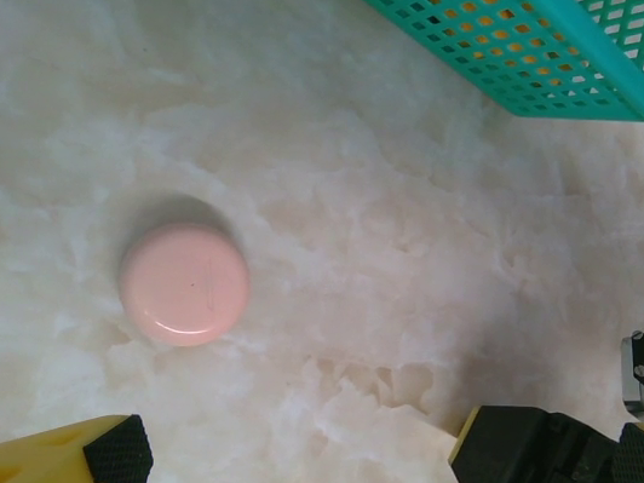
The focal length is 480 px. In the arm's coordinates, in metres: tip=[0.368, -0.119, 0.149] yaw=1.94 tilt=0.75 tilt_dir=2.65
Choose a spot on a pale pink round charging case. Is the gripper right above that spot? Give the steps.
Pale pink round charging case: pixel (184, 283)
Going straight down, the gripper lands at: (198, 349)
Offset right in the image ≈ -0.010 m
Offset up in the image ≈ 0.029 m
Image right, in the arm's axes = (cos(yaw), sin(yaw)) = (cos(1.94), sin(1.94)) = (-0.361, 0.933)
Image up, in the arm's axes = (-sin(yaw), cos(yaw)) = (-0.933, -0.361)
Move = offset right * image right + offset up * image up = -0.010 * (-0.361, 0.933) + 0.029 * (-0.933, -0.361) = (-0.023, -0.020) m
Target = tip + move = (0.368, -0.119) + (-0.023, -0.020) = (0.345, -0.139) m
Distance to move = sqrt((-0.023)^2 + (-0.020)^2) = 0.030 m
Lined up (within 0.02 m)? 0.030 >= 0.02, so no
